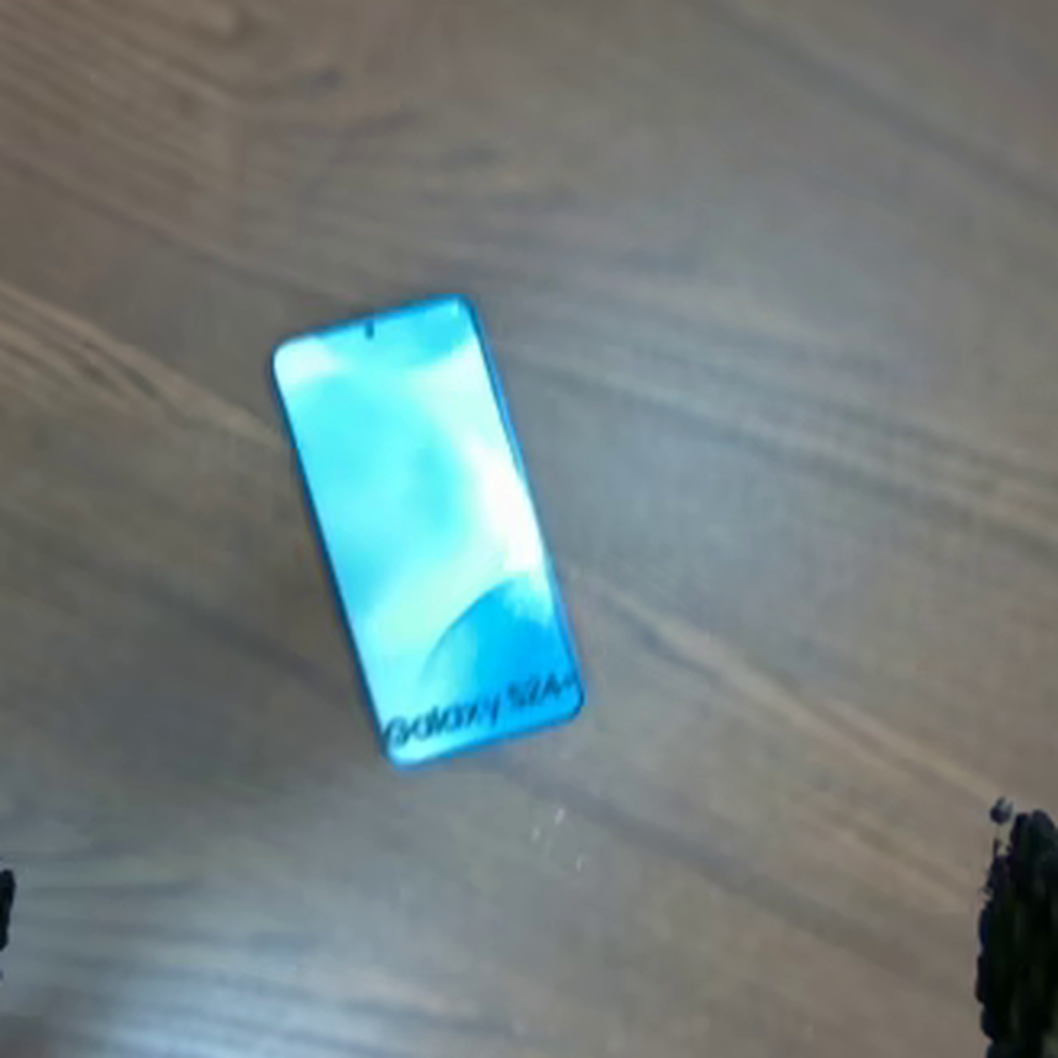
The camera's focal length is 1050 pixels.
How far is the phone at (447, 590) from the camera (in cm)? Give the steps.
Actual size ≈ 15.7 cm
Edge pixels: (367, 316), (491, 740)
Apparent size = √((491 - 367)² + (740 - 316)²) = 442 px
Distance from the camera = focal length · actual size / apparent size = 1050 · 15.7 / 442 = 37.3 cm
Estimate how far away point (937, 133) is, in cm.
39.7
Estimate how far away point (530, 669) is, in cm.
37.7
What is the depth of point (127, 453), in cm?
37.2
